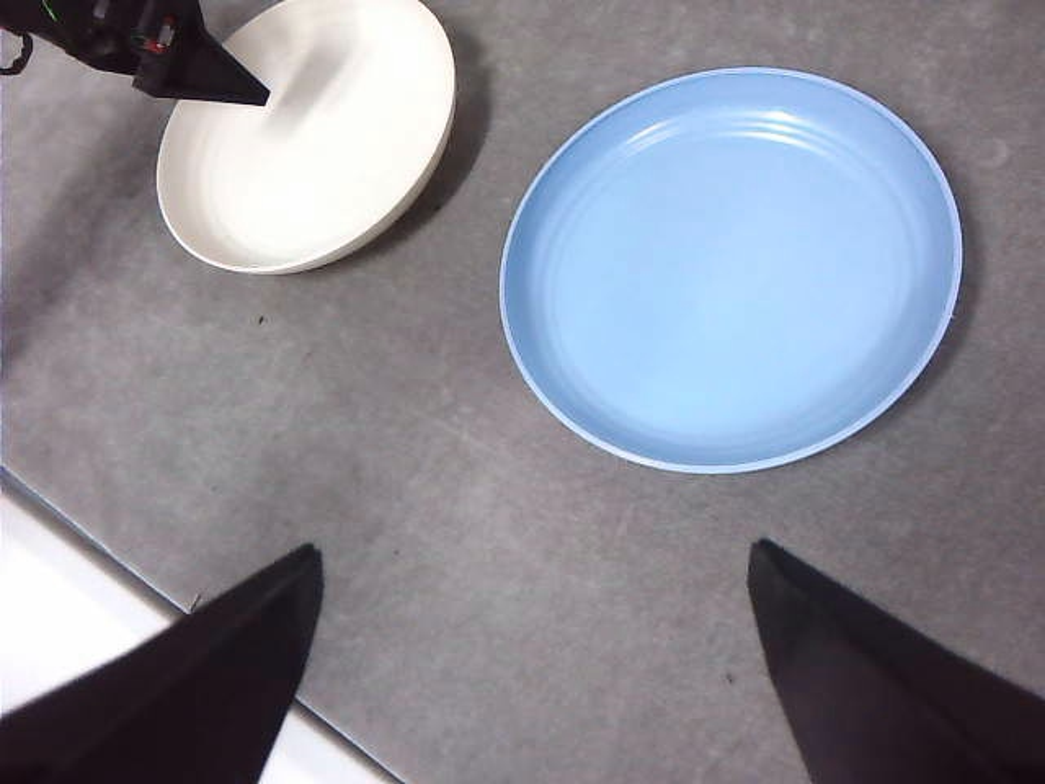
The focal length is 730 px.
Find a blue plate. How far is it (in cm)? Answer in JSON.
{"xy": [733, 270], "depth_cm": 34.9}
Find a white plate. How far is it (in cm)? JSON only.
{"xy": [311, 141], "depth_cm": 45.9}
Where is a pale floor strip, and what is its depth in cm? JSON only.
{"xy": [66, 623], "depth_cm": 39.7}
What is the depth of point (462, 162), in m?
0.424
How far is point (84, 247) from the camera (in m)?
0.497
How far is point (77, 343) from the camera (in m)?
0.469
